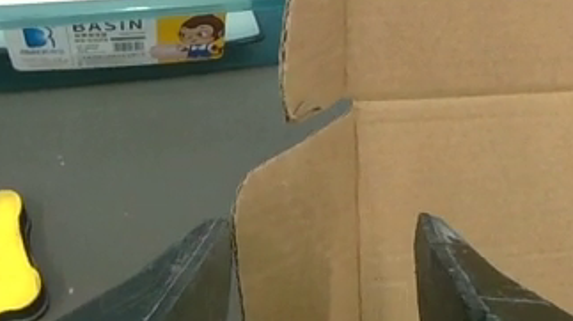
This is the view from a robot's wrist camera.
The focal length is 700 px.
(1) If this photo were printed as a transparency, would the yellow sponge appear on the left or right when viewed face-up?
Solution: left
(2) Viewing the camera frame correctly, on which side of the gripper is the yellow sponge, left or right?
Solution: left
